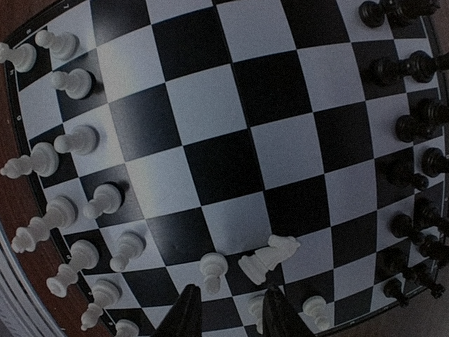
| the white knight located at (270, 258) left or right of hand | right |
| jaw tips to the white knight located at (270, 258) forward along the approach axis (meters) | 0.023 |
